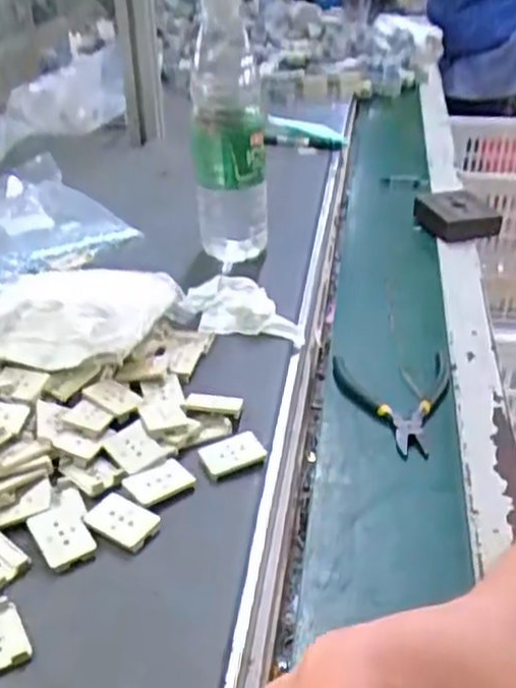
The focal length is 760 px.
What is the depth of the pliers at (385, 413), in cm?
57.2
